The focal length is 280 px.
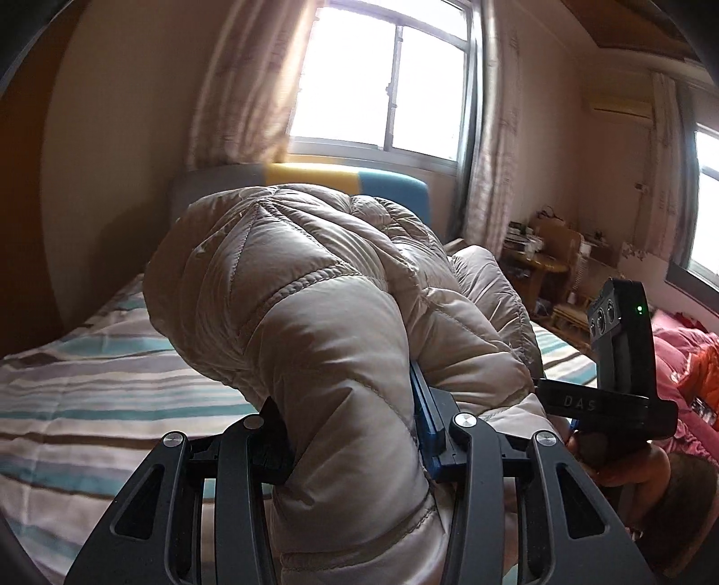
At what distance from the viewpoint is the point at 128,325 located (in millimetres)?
458

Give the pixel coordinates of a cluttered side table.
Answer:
(539, 252)

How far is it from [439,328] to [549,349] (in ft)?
1.942

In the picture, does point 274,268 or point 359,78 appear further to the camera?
point 359,78

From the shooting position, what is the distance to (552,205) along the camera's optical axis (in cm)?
195.5

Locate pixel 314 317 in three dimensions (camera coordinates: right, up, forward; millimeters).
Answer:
(-14, -5, 83)

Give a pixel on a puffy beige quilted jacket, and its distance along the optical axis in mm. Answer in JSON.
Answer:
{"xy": [315, 288], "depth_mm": 90}

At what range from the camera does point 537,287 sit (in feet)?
4.922

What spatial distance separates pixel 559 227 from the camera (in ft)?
5.492

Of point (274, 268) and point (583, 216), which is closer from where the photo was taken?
point (274, 268)

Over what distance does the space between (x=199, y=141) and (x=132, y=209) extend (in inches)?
18.02

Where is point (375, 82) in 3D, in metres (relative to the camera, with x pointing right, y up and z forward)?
(0.076, 1.181, 1.155)

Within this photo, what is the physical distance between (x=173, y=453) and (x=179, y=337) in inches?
2.92

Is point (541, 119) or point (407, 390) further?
point (541, 119)

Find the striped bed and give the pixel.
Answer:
(90,383)

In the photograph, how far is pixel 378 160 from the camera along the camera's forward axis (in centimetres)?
134.6

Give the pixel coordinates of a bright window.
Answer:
(387, 86)

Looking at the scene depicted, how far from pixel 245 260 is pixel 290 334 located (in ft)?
0.116

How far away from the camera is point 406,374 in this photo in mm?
92

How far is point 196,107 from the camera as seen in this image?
75.1cm

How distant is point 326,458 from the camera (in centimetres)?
6.8
